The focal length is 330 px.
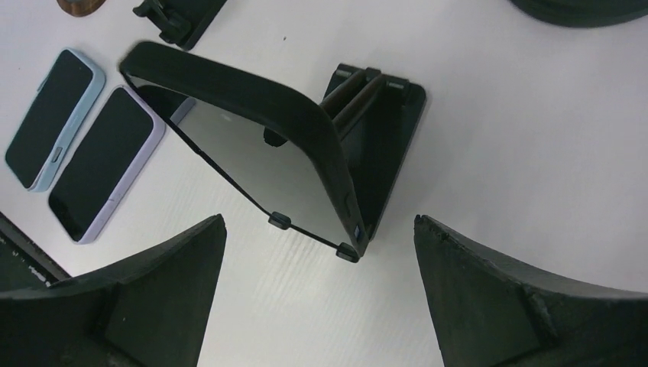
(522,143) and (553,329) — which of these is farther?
(522,143)

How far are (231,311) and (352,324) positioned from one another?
3.89 inches

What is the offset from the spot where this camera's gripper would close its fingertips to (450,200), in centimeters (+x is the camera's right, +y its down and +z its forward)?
(8.4, -0.6, 6.2)

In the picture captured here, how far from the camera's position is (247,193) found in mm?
188

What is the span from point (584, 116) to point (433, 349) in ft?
0.546

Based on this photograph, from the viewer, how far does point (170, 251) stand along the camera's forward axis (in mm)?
99

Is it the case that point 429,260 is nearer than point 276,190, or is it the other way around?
point 429,260

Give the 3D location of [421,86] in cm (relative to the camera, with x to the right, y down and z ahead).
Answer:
(6.6, -6.5, 21.8)

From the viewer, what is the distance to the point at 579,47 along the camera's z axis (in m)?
0.196

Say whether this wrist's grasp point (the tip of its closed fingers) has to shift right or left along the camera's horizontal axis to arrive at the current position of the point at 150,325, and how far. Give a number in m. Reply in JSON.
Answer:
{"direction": "left", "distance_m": 0.043}

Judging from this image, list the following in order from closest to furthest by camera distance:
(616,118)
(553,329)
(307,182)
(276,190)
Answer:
1. (553,329)
2. (307,182)
3. (276,190)
4. (616,118)

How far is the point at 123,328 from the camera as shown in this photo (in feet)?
0.242

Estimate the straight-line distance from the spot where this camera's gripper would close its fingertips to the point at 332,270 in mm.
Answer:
96

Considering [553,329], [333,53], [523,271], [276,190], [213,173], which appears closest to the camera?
[553,329]

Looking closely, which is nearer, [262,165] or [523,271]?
[523,271]

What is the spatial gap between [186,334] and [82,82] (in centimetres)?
33.7

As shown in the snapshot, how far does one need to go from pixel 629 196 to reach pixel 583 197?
0.82 inches

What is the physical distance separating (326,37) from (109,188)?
23.7cm

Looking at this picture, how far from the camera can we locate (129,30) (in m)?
0.333

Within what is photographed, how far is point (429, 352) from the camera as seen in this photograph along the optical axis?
204mm

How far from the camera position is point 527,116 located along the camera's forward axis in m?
0.202

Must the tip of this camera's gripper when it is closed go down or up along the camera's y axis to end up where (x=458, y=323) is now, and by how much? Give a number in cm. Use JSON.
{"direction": "down", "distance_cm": 2.6}

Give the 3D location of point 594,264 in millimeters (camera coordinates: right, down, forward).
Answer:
(152, 45, 182)

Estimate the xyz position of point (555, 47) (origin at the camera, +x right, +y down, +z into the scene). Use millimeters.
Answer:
(143, -84, 200)

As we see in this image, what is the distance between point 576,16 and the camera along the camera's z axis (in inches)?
7.54

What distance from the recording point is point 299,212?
17.4cm

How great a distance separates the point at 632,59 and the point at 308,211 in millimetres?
203
